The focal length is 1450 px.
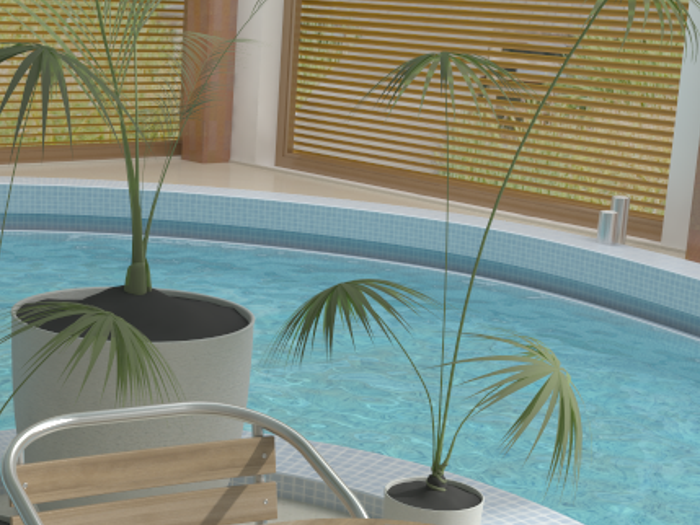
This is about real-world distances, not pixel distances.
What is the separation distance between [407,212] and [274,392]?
3.42 m

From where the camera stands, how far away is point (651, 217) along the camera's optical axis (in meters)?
10.0

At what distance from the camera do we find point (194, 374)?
3671mm

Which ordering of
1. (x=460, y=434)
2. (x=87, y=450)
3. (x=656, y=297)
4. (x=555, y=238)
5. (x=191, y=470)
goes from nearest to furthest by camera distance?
(x=191, y=470), (x=87, y=450), (x=460, y=434), (x=656, y=297), (x=555, y=238)

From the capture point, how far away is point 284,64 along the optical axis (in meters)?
12.1

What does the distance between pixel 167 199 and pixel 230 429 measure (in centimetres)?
632

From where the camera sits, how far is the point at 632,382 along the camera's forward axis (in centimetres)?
708

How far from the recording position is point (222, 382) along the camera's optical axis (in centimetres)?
375

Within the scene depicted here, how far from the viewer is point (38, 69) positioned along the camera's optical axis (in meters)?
2.74

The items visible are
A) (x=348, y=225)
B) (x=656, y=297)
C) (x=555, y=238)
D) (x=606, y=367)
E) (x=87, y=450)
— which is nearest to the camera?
(x=87, y=450)

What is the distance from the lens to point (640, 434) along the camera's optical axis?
6.23m

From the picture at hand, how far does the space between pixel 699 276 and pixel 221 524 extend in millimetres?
5753

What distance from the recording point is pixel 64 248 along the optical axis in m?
9.47

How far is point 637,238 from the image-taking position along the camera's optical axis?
9731 mm

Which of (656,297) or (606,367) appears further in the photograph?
(656,297)

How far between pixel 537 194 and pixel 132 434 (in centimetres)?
733

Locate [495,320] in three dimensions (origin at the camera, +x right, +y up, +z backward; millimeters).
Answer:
(812, -328, -8211)

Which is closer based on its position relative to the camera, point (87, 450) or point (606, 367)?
point (87, 450)

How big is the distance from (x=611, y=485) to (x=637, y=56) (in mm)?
5040

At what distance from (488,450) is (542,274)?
3427mm

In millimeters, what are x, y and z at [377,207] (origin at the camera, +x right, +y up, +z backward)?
(183, 367, -9827)

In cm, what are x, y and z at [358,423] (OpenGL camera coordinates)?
(3, -68, -610)

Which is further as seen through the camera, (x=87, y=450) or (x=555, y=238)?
(x=555, y=238)
